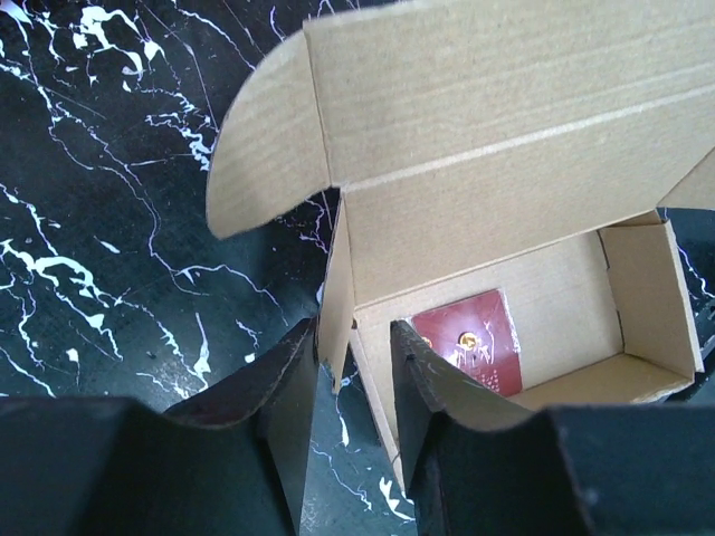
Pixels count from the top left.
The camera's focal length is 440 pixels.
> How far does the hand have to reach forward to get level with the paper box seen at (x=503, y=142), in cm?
4cm
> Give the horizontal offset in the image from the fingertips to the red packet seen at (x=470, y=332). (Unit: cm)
Right 7cm
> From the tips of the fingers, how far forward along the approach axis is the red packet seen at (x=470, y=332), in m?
0.06m
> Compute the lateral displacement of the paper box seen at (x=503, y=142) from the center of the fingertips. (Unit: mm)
Right 49mm
